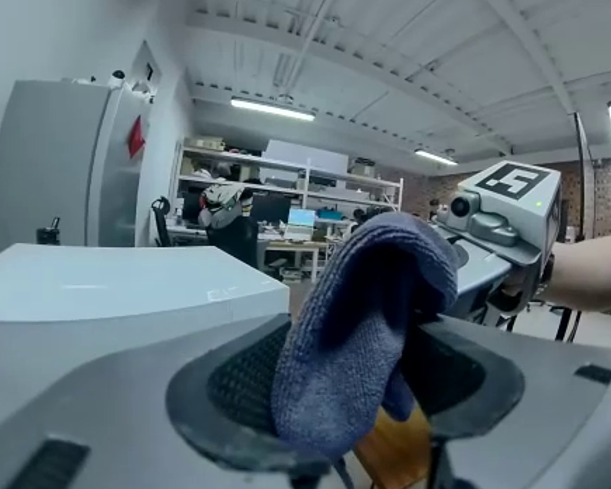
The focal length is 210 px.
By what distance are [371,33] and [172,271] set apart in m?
2.406

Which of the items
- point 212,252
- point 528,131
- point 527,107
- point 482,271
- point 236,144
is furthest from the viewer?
point 236,144

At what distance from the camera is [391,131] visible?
3537 millimetres

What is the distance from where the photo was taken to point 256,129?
3.402 metres

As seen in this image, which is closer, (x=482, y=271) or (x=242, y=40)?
(x=482, y=271)

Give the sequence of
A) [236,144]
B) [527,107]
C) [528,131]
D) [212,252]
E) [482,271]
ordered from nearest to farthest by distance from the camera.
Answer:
[482,271]
[212,252]
[527,107]
[528,131]
[236,144]

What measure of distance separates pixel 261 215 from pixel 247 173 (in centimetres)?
95.9

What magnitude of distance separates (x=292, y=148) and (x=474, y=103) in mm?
3151

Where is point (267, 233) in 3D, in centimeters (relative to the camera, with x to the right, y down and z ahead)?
(-49.9, -13.4, 281.8)

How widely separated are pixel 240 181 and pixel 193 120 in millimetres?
1440

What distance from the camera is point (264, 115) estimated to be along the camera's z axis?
3.356 m

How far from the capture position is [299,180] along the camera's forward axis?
3.414 m

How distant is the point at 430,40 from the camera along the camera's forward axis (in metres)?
1.209

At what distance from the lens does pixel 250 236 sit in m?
1.572

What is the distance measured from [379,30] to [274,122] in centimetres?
245.8

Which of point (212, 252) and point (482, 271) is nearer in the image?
point (482, 271)

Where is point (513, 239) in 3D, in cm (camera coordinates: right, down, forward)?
(14.9, 0.2, 11.1)

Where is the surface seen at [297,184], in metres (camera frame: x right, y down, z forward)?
(-0.155, -0.988, 3.456)

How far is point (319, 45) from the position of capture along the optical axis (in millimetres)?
1643

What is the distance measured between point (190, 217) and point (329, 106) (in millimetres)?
2748

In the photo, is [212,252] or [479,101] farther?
[479,101]

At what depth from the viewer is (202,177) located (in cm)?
301.8

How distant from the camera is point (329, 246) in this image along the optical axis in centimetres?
334.2
